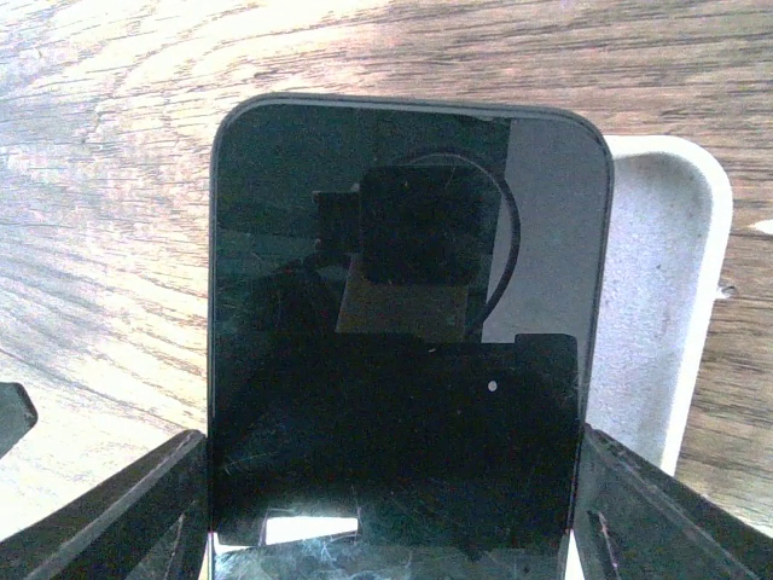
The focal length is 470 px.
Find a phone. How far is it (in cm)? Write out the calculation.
Position in the image: (406, 266)
Endpoints: (209, 335), (592, 340)
Size in the image = √((592 - 209)² + (340 - 335)²) = 383 px
Actual size ≈ 7.1 cm
Depth = focal length × actual size / size in the image = 470 × 7.1 / 383 = 8.7 cm
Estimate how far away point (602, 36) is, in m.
0.09
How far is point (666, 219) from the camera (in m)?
0.09
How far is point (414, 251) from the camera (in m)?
0.09
